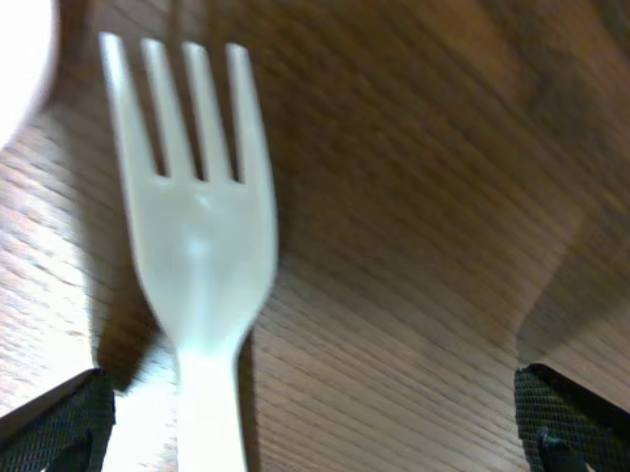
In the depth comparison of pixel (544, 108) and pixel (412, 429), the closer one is pixel (544, 108).
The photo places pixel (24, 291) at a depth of 90 millimeters.
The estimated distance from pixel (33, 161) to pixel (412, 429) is 106 millimeters.
